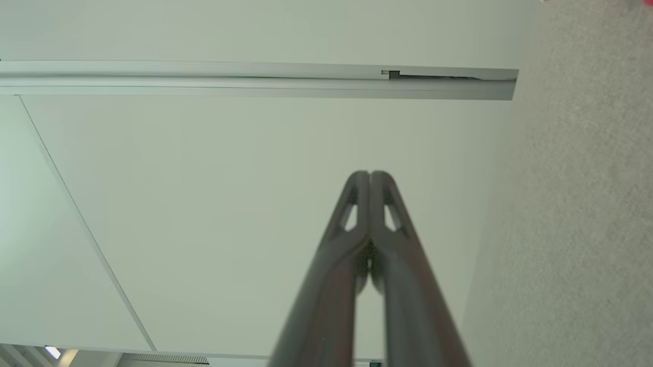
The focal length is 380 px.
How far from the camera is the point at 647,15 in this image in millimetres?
165

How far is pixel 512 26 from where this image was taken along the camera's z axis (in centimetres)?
60.7

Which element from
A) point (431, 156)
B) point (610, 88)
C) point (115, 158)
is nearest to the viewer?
point (610, 88)

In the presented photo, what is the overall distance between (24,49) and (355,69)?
637mm

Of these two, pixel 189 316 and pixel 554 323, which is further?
pixel 189 316

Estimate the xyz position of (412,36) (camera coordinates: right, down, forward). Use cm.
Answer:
(15.2, -26.3, 64.4)

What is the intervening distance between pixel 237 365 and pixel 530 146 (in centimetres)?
135.5

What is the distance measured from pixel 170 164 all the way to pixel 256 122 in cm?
24.5

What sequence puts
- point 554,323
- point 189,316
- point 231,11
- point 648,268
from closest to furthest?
point 648,268 < point 554,323 < point 231,11 < point 189,316

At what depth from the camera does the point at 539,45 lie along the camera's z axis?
0.312m

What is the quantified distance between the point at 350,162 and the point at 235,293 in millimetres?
605

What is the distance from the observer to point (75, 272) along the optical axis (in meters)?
1.212

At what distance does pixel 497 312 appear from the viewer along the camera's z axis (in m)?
0.396

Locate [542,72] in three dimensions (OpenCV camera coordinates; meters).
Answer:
(0.185, -0.096, 0.298)

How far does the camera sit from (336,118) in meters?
0.770

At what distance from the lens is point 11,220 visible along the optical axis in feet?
3.593

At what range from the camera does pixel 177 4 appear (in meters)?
0.667

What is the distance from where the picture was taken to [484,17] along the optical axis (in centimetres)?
60.3

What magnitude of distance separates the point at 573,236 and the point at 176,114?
76.9 centimetres

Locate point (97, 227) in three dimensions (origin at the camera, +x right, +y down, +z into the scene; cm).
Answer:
(-59.9, 11.5, 107.3)

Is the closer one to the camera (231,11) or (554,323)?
(554,323)

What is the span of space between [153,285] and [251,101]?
72.7 centimetres

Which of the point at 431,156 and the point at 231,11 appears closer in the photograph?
the point at 231,11
